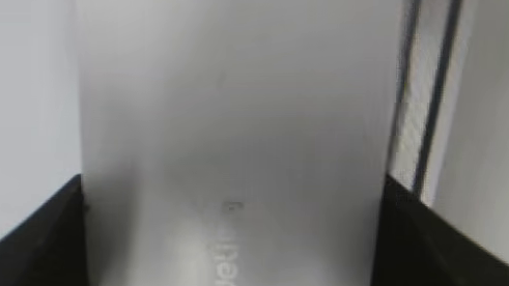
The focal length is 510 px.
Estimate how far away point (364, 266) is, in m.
0.106
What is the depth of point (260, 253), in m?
0.101
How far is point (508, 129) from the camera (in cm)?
18.1
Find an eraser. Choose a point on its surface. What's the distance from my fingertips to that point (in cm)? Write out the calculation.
Where the fingertips would meet: pixel (227, 207), depth ≈ 12.1 cm
Eraser: pixel (235, 78), depth ≈ 9.4 cm
Ahead = object depth - fingertip depth = 9.4 - 12.1 = -2.7 cm
Right of the fingertips ≈ 0.2 cm
Down from the fingertips ≈ -3.0 cm
Distance = √(ahead² + right² + down²) = √((-2.7)² + 0.2² + (-3.0)²) = 4.0 cm
